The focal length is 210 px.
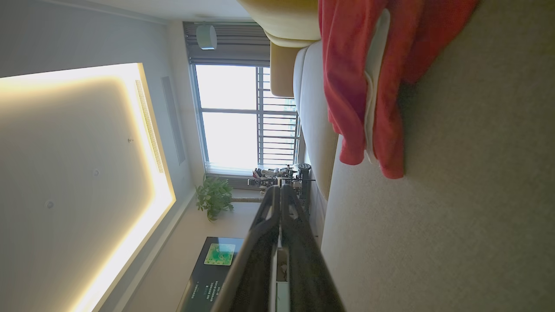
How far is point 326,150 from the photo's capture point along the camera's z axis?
0.71 m

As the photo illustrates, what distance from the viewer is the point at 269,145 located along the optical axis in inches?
179.12

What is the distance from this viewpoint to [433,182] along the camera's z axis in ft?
0.54

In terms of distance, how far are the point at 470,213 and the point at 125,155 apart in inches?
126.37

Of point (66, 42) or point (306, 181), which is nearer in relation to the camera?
point (66, 42)

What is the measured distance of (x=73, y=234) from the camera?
197.7 centimetres

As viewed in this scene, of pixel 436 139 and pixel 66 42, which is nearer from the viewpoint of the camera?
pixel 436 139

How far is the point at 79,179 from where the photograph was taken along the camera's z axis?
202.5 cm

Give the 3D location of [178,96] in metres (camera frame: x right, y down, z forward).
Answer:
(-1.782, -1.391, 3.817)

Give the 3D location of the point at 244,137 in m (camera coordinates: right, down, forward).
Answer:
(-0.698, -0.758, 4.490)

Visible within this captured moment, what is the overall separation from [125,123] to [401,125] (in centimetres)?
317.3

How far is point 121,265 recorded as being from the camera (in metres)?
2.52

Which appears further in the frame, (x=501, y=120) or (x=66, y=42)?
(x=66, y=42)

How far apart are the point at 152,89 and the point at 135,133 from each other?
0.78 meters

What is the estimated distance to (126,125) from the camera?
2.61 m

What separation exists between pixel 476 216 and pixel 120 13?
11.002 feet

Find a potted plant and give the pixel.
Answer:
(214, 197)

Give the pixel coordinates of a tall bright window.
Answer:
(243, 121)

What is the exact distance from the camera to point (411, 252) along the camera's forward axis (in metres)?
0.19
